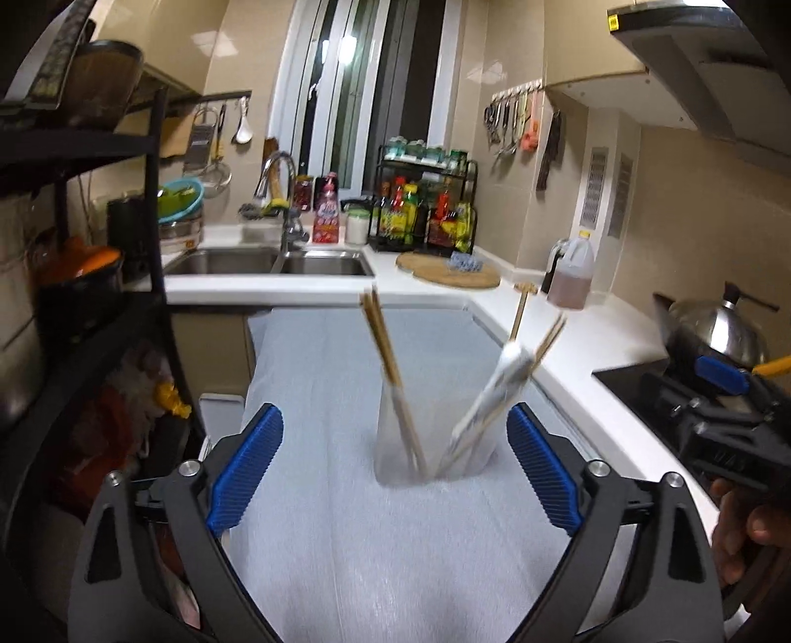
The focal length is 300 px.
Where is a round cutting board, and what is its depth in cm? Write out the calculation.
Position in the image: (429, 268)
Edge pixels: (396, 264), (499, 280)
Span in pixels = √((499 - 396)² + (280 - 264)²) = 104 px
Actual span ≈ 33.6 cm
Depth = focal length × actual span / span in pixels = 300 × 33.6 / 104 = 96.9 cm
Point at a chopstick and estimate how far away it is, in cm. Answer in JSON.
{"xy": [369, 300], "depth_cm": 25.6}
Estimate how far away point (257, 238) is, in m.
1.13
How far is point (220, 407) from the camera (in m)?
0.78
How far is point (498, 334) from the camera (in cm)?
66.5
